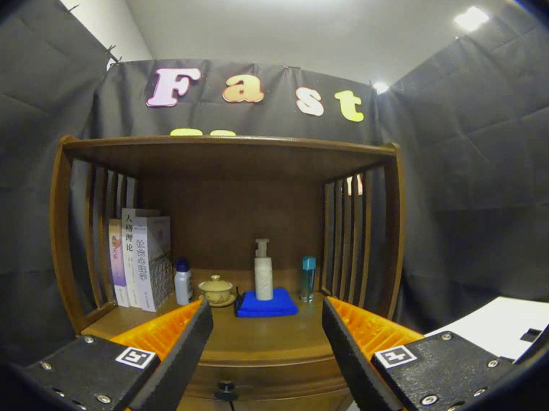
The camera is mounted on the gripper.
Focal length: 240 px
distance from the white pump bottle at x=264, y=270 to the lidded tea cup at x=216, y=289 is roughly 12.7 cm
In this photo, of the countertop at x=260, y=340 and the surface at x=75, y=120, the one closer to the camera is the countertop at x=260, y=340.
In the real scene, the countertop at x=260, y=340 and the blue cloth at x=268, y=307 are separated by 12.0 cm, point to point.
